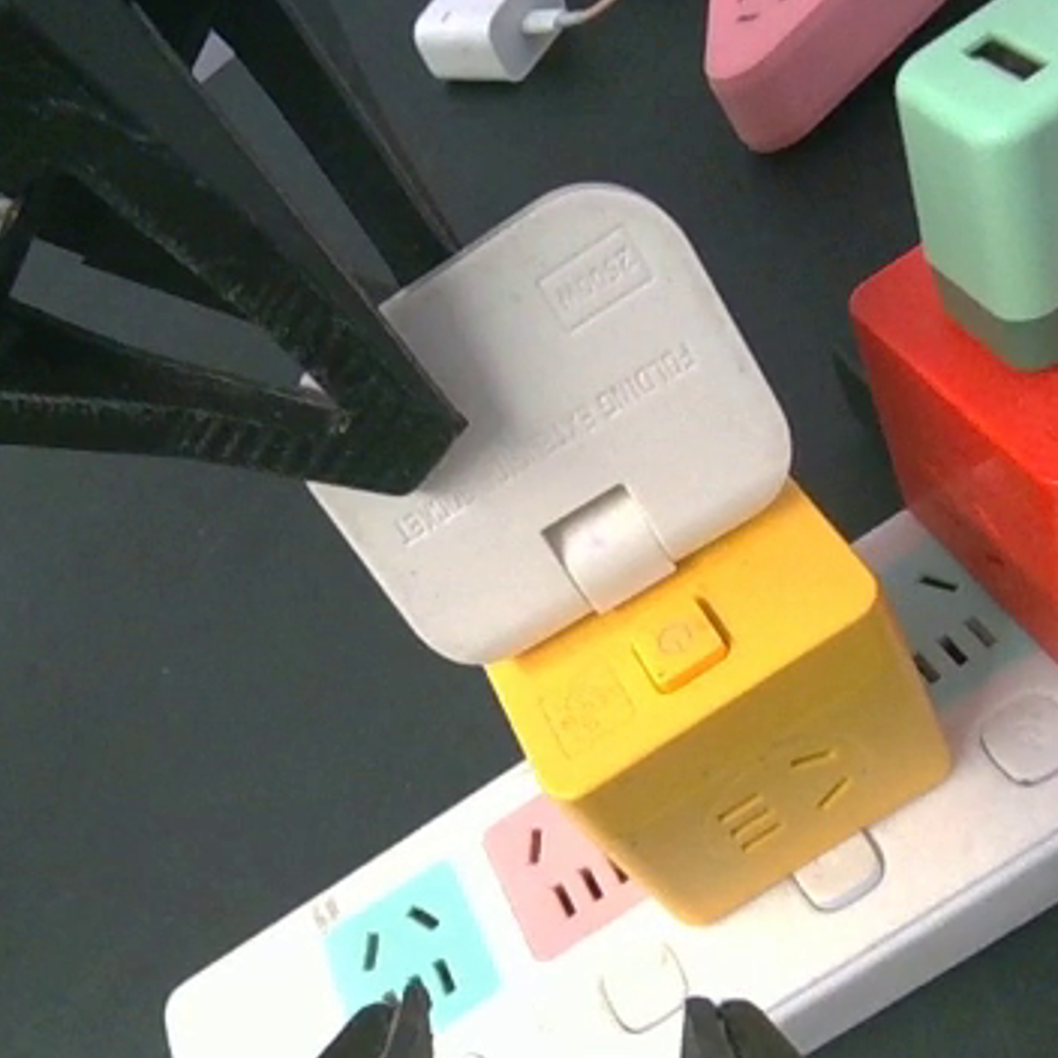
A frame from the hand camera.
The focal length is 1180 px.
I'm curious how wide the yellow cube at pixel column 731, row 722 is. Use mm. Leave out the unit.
55
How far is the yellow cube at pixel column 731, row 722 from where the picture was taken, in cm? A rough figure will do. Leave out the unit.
18
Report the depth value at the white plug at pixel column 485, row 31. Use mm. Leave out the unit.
437
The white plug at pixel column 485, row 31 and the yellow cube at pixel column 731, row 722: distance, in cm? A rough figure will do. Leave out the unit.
36
